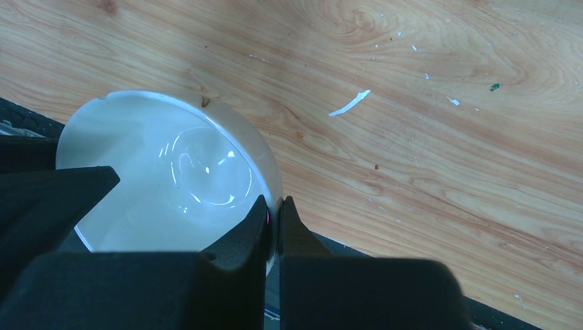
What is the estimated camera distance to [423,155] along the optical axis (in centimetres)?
21.7

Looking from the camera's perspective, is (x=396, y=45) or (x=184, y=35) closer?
(x=396, y=45)

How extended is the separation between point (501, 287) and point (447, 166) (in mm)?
110

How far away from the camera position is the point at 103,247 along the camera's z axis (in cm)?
16.0

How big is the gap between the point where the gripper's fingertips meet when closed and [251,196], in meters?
0.037

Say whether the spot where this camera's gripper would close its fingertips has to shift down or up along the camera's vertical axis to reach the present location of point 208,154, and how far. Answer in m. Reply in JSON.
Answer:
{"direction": "up", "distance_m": 0.025}

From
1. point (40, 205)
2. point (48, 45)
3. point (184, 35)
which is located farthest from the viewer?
point (48, 45)

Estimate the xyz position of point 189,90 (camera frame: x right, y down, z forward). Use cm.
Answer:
(-8.1, -5.9, 24.1)

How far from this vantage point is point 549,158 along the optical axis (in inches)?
7.88

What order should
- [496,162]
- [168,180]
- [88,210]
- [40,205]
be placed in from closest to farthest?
[40,205] < [88,210] < [168,180] < [496,162]

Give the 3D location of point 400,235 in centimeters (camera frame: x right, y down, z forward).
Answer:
(9.0, 5.8, 23.8)

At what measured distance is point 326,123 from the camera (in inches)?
8.86

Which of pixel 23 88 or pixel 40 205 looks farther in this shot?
pixel 23 88

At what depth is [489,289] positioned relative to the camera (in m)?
0.234

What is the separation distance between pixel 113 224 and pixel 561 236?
301mm

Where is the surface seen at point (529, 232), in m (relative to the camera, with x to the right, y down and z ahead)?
(0.178, 0.051, 0.216)

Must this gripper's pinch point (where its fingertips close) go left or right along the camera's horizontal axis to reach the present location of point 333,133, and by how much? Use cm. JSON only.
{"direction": "right", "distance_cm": 4.0}

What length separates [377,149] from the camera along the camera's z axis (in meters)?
0.223

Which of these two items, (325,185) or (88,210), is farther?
(325,185)

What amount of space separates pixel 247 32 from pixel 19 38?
21.2 centimetres

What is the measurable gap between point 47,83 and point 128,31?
0.333 ft

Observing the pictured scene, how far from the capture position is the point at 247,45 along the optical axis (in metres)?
0.221

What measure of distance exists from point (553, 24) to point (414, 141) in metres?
0.105

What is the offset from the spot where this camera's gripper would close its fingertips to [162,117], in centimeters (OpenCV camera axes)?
(-6.2, -4.4, 0.9)

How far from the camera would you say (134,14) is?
0.233 metres

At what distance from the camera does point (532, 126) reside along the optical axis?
0.197m
